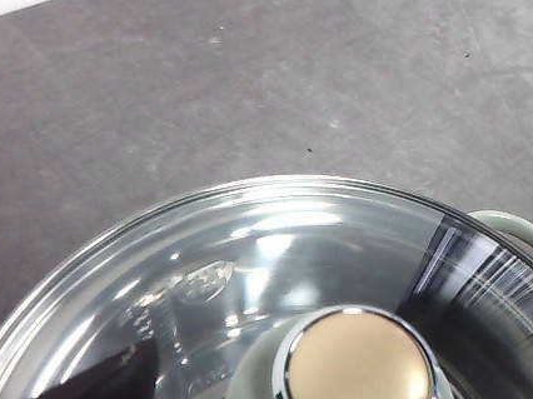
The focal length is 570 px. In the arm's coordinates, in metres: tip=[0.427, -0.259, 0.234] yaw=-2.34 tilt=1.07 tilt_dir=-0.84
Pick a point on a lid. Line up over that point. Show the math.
Lid: pixel (227, 267)
Where the gripper would land: (342, 392)
Error right in the image: about -0.044 m
Error up in the image: about 0.086 m
Image right, in the arm's axes = (cos(yaw), sin(yaw)) = (cos(-2.34), sin(-2.34)) = (-0.696, -0.718)
Image up, in the arm's axes = (-sin(yaw), cos(yaw)) = (0.718, -0.696)
Move = error right * image right + error up * image up = -0.044 * (-0.696, -0.718) + 0.086 * (0.718, -0.696) = (0.092, -0.028) m
New position = tip + move = (0.427, -0.259) + (0.092, -0.028) = (0.519, -0.287) m
Distance to move = sqrt(0.092^2 + (-0.028)^2) = 0.096 m
Lined up before moving (within 0.02 m)? 0.096 >= 0.02, so no
